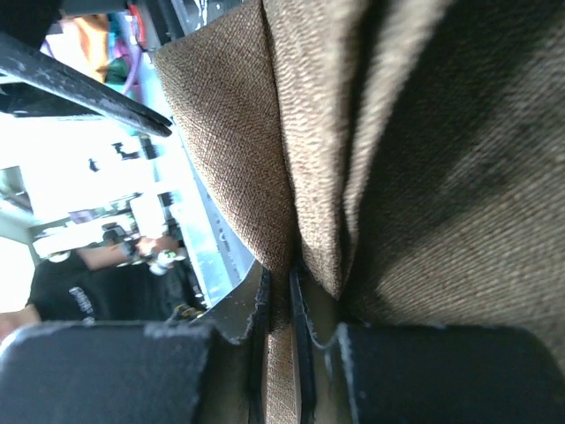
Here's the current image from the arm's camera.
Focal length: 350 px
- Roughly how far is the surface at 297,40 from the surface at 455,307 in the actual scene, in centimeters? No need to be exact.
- Approximately 7cm.
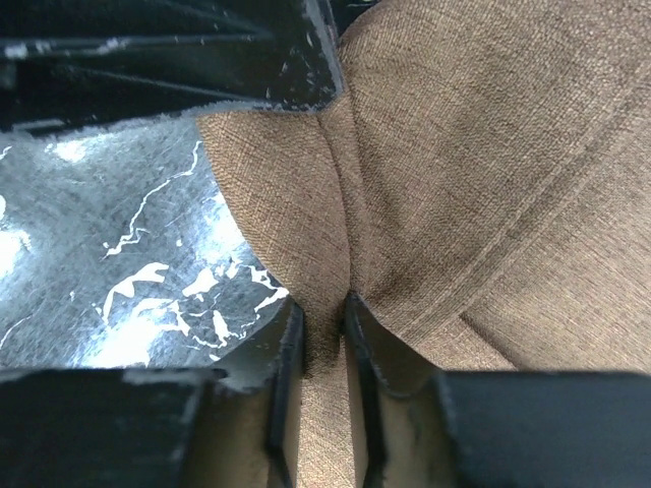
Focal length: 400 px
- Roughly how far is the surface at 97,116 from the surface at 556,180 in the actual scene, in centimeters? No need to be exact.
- Approximately 13cm.
